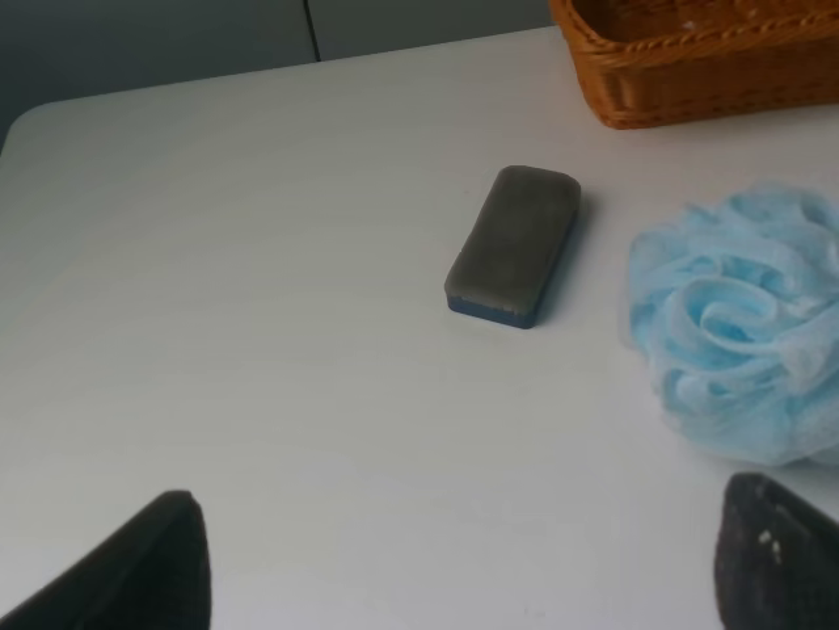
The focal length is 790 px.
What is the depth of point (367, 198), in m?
0.562
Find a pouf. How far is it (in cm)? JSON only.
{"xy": [736, 330], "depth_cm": 34.8}
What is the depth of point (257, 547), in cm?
40.6
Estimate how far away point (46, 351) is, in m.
0.498
